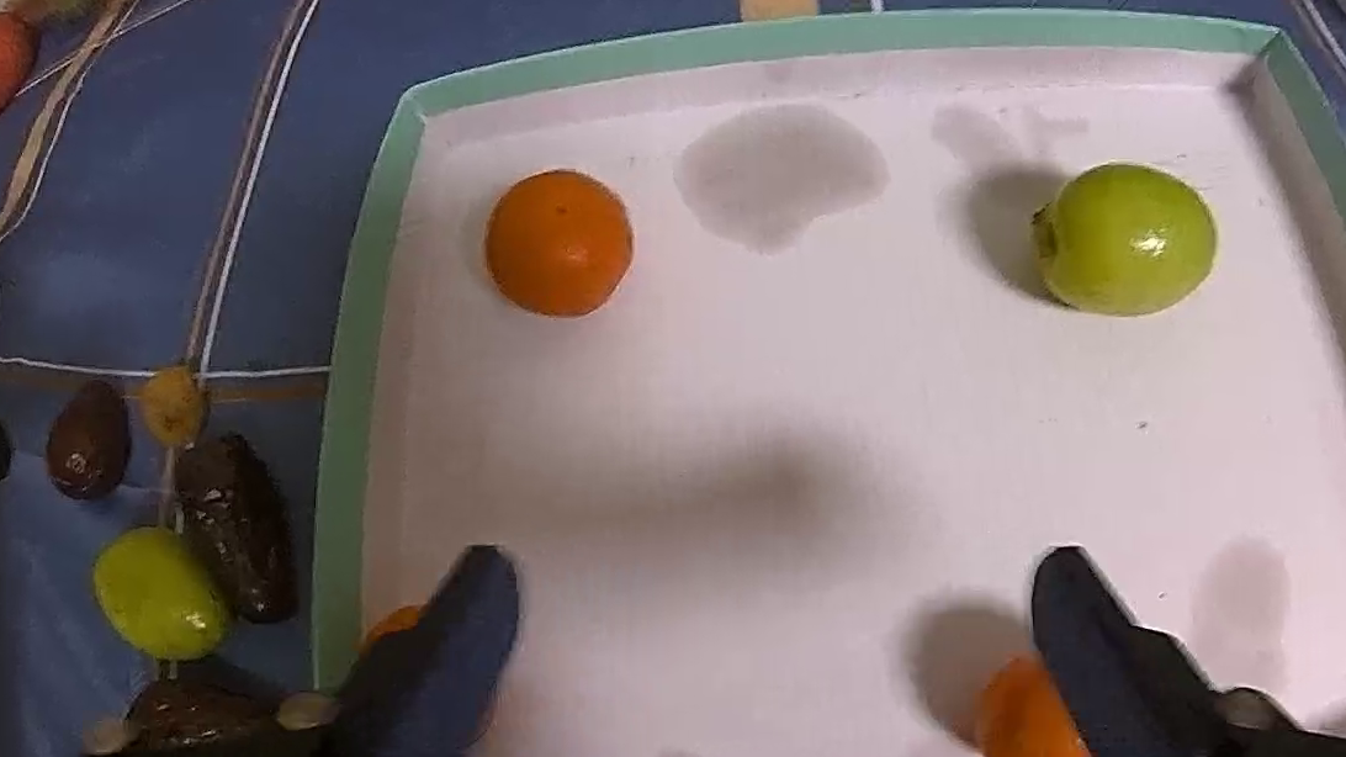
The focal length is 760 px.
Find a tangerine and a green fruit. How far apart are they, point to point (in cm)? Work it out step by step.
Tangerine: at (557, 233), depth ~ 17.8 cm
Green fruit: at (1125, 238), depth ~ 16.5 cm
Offset across the image ~ 13.6 cm
Depth offset = 17.8 - 16.5 = 1.3 cm
Total distance = sqrt(offset across the image**2 + depth offset**2) = sqrt(13.6**2 + 1.3**2) = 13.7 cm
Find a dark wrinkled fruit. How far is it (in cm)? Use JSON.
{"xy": [234, 517], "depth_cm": 16.3}
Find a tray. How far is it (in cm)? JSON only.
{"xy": [775, 495], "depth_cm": 18.0}
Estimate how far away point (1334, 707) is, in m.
0.145
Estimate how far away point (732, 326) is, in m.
0.198
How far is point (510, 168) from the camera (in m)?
0.223
